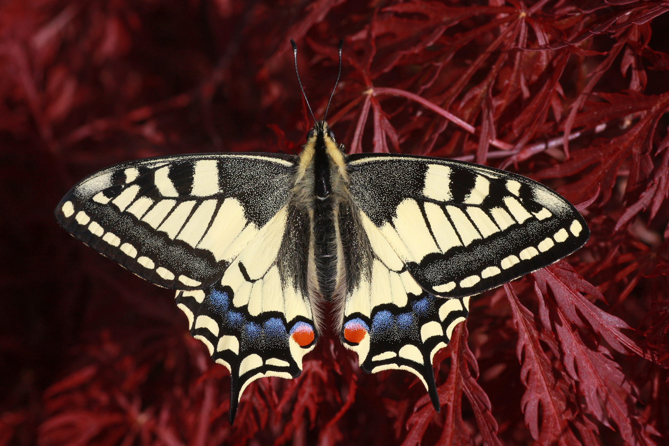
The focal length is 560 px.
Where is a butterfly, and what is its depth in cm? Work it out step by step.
Pixel: (320, 245)
Opposite edges: (59, 221), (581, 245)
Size in the image = √((581 − 59)² + (245 − 221)²) = 523 px
Actual size ≈ 7.1 cm
Distance from the camera = focal length × actual size / size in the image = 560 × 7.1 / 523 = 7.6 cm
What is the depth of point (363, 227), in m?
0.080
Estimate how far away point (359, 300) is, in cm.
7.7
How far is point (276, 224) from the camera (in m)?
0.083
